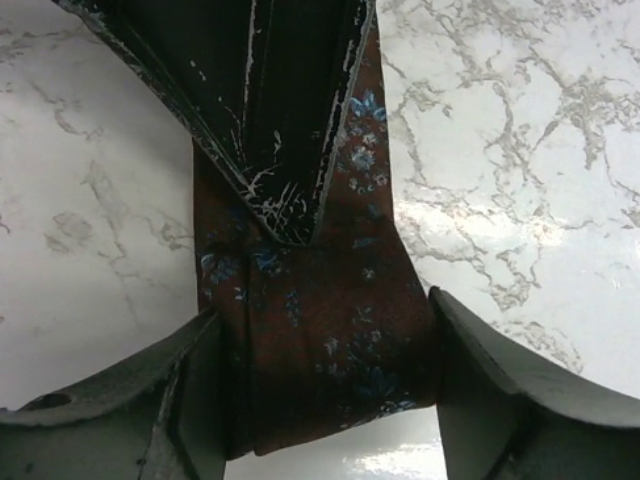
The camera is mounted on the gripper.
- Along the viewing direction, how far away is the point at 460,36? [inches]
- 7.0 inches
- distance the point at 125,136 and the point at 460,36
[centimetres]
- 11.7 centimetres
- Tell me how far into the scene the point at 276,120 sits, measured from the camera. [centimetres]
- 12.5 centimetres
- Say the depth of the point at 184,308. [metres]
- 0.161 metres
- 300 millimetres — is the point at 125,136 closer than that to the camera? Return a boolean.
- True
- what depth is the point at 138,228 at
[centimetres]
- 16.1 centimetres
